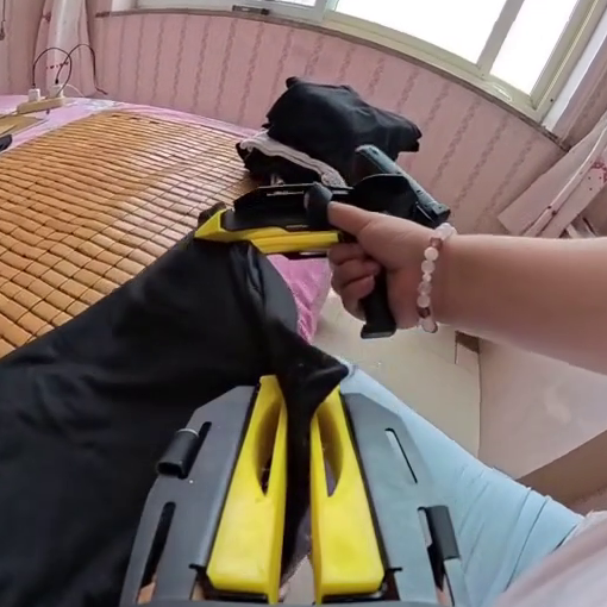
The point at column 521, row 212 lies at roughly 47 in from the camera.
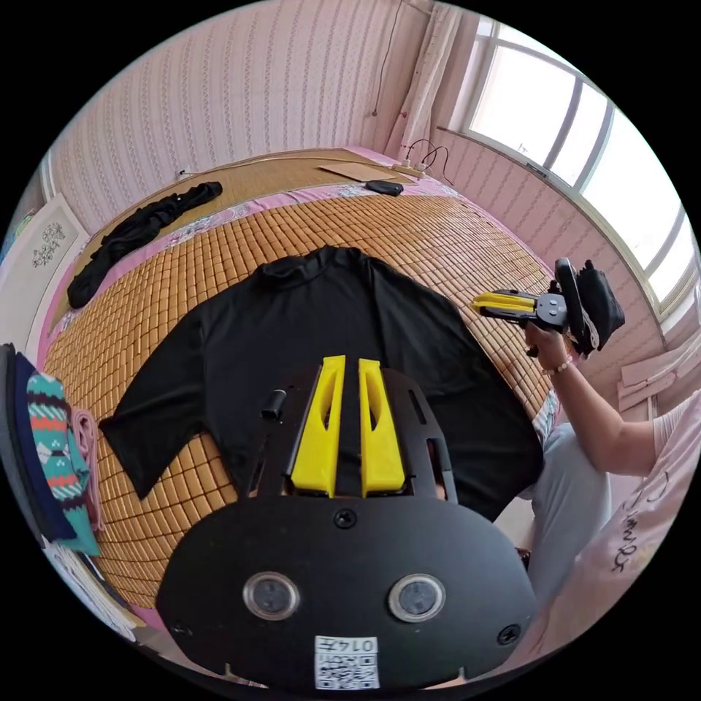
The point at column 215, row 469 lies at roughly 8 in from the camera.
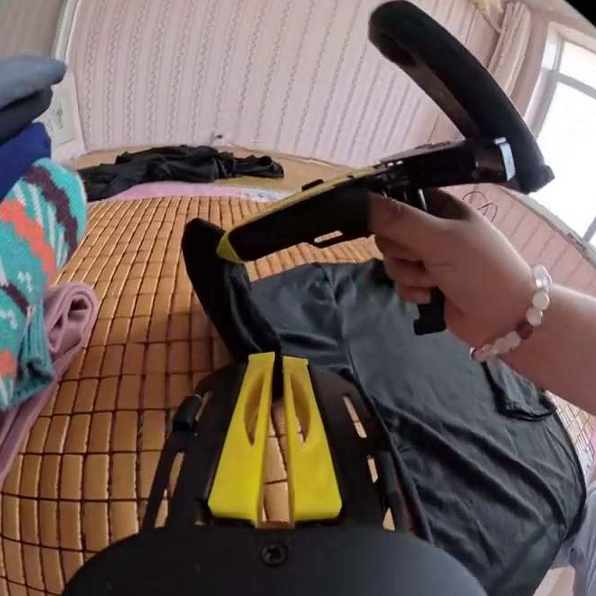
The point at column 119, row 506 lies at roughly 4 in from the camera.
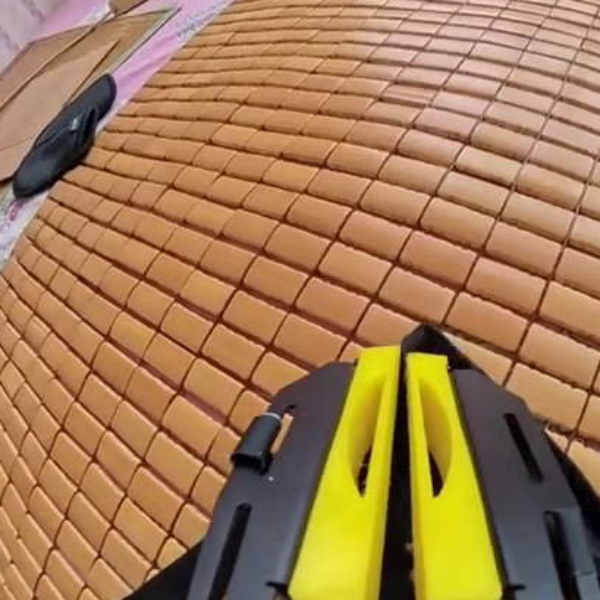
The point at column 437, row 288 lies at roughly 8 in from the camera.
